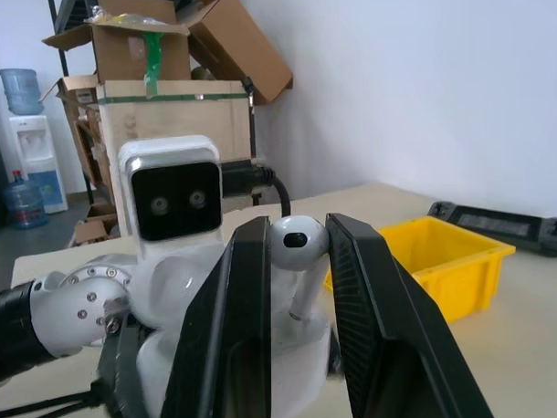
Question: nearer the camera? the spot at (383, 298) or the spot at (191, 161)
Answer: The spot at (383, 298).

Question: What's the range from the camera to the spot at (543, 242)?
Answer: Approximately 546 mm.

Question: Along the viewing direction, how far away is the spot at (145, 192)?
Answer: Approximately 162 mm.

